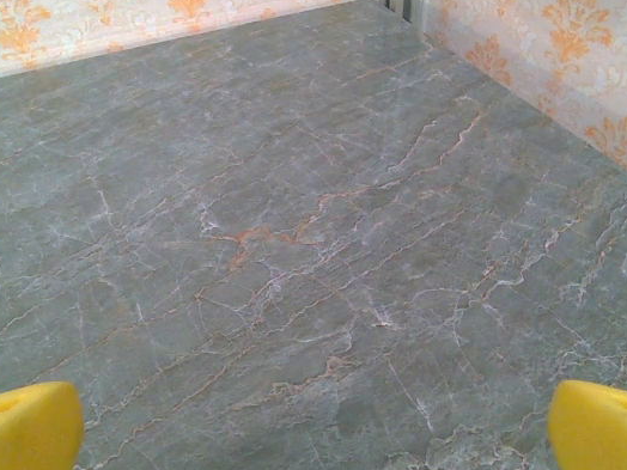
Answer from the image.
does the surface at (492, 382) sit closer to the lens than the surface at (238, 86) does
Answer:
yes
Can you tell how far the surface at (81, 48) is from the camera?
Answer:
Roughly 0.397 m.
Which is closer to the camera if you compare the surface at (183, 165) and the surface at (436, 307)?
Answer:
The closer one is the surface at (436, 307).
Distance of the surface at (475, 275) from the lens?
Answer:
0.210 m.
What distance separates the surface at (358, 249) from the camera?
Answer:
Roughly 0.225 m.
